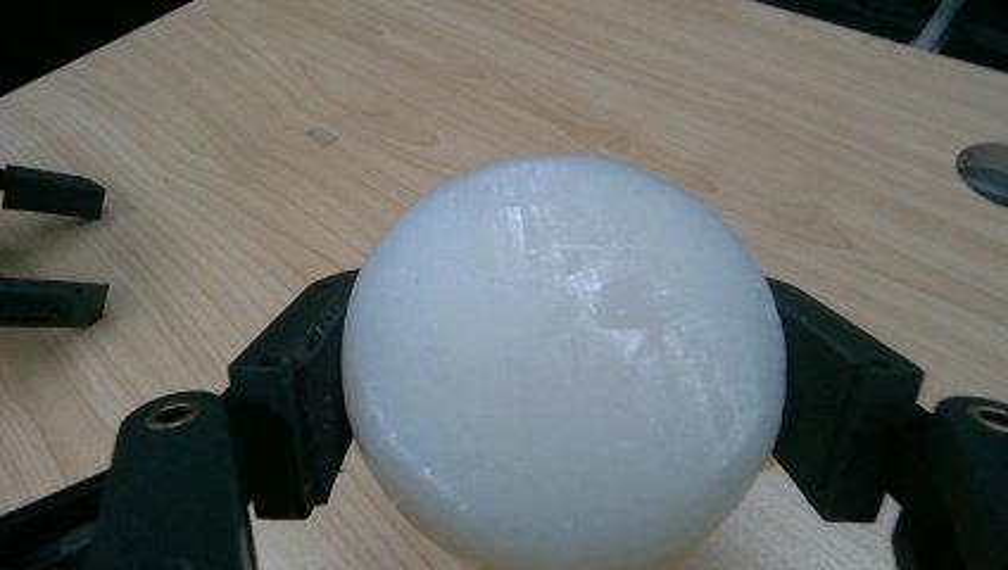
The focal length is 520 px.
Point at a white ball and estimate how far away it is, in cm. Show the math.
Location: (564, 338)
Edge pixels: (345, 363), (783, 363)
Size in the image = 783 - 345 = 438 px
Physical size: about 6.3 cm
Depth = focal length * physical size / size in the image = 520 * 6.3 / 438 = 7.5 cm
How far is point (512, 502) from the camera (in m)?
0.065
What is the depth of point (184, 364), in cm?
23.2
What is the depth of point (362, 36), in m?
0.373
